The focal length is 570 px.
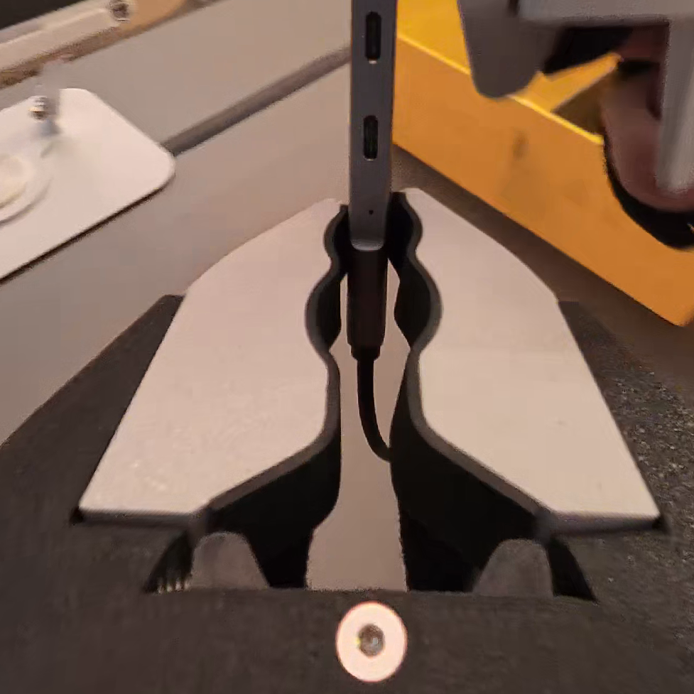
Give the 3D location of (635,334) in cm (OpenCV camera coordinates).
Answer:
(17.8, -1.1, 34.6)

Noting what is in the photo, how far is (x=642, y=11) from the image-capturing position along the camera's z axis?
0.077 m

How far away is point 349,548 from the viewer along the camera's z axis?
0.292m

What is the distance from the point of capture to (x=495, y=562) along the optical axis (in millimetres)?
63

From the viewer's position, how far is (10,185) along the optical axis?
1.315ft

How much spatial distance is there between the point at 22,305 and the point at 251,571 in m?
0.359

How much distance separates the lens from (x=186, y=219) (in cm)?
39.9

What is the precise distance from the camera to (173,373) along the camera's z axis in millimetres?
84

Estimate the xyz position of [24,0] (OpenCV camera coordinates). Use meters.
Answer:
(-0.165, -0.179, 0.274)

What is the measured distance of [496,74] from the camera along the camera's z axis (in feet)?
0.503

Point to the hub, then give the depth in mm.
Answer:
(375, 16), 93 mm

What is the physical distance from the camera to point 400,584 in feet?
0.933
